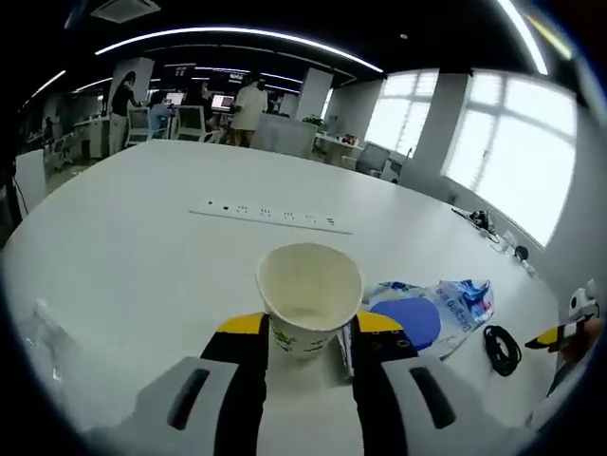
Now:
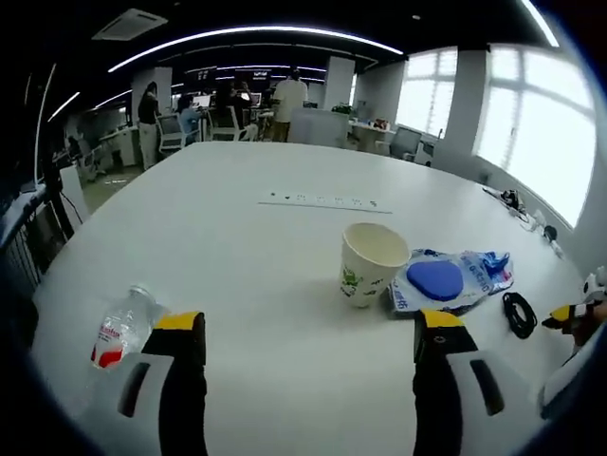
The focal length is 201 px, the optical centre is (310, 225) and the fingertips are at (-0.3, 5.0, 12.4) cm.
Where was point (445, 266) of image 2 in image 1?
[417, 303]
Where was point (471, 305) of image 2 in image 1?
[452, 351]
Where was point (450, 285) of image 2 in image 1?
[424, 328]
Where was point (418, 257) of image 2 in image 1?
[384, 293]
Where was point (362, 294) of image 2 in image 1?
[303, 351]
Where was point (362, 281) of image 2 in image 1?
[297, 341]
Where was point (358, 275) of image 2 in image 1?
[289, 335]
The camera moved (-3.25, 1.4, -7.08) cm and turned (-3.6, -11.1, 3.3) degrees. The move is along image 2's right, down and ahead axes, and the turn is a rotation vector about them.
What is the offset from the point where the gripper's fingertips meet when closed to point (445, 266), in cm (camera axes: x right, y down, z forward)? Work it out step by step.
Match in image 1: (417, 303)
Lens distortion: too large to triangulate
Depth by eye ≈ 26.8 cm
Right of the camera ≈ 22.0 cm
Down from the camera ≈ 6.6 cm
From the fingertips = (right, down, depth) − fingertips = (22.0, 6.6, 26.8) − (-0.3, 5.0, 12.4) = (22.3, 1.6, 14.4) cm
Is that point where the fingertips would close? no
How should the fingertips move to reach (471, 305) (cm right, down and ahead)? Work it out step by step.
Match in image 1: (452, 351)
Lens distortion: too large to triangulate
Depth by eye ≈ 20.3 cm
Right of the camera ≈ 23.5 cm
Down from the camera ≈ 11.6 cm
From the fingertips = (right, down, depth) − fingertips = (23.5, 11.6, 20.3) − (-0.3, 5.0, 12.4) = (23.8, 6.6, 7.9) cm
Is that point where the fingertips would close? no
